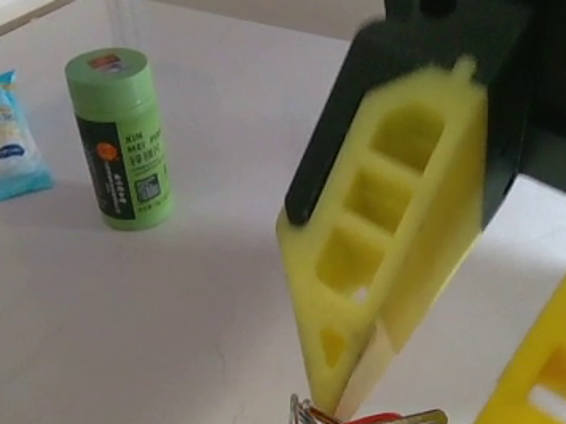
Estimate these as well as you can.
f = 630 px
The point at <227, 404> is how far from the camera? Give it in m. around 0.311 m
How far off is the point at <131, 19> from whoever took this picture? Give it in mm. around 722 mm
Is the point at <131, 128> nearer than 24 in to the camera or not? yes
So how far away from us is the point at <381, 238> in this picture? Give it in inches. around 4.1 in
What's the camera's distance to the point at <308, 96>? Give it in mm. around 571 mm
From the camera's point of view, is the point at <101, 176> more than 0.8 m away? no
